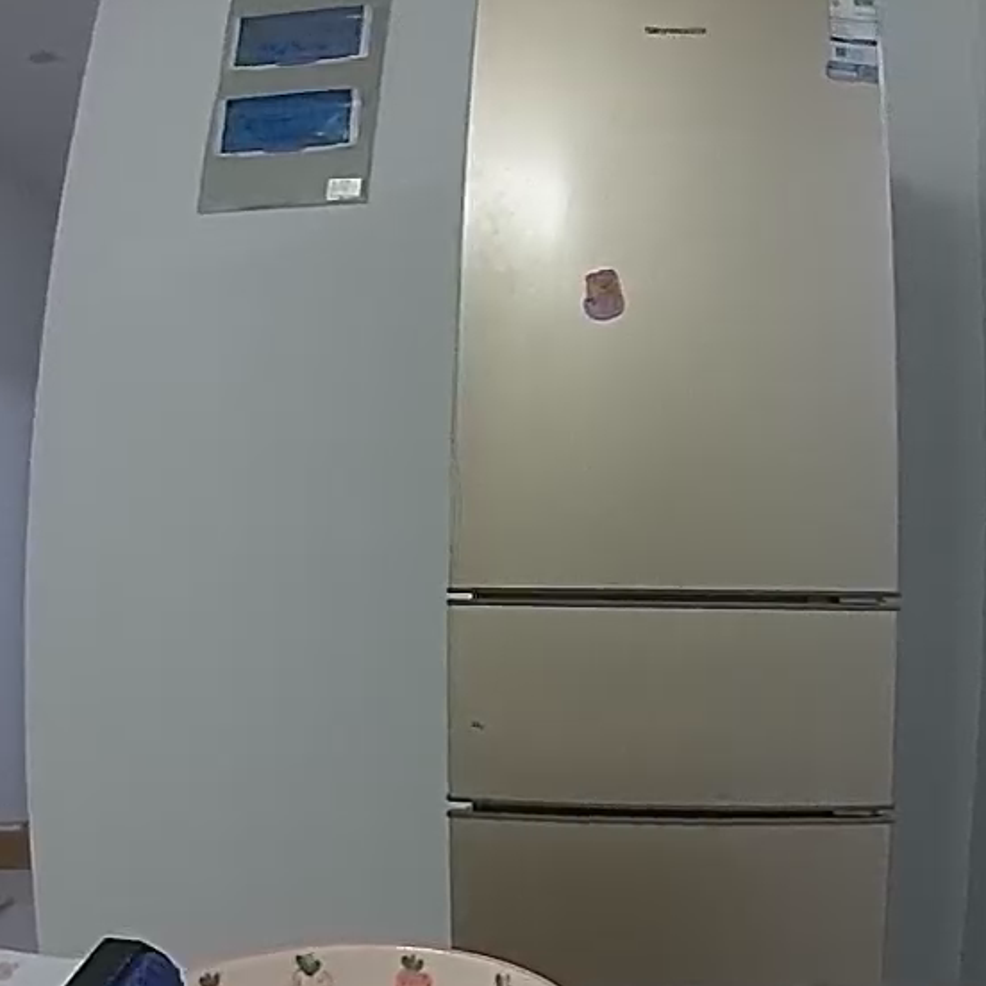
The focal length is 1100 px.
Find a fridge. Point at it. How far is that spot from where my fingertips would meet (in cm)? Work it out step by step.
Where the fingertips would meet: at (650, 940), depth: about 12.9 cm
Fridge: at (670, 540), depth: about 124.1 cm
Ahead = object depth - fingertip depth = 124.1 - 12.9 = 111.2 cm
Right of the fingertips: about 3.2 cm
Down from the fingertips: about -14.7 cm
Total distance = sqrt(ahead^2 + right^2 + down^2) = sqrt(111.2^2 + 3.2^2 + (-14.7)^2) = 112.2 cm
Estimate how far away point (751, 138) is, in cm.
122.8
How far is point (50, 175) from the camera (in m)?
3.164
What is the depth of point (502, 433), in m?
1.247
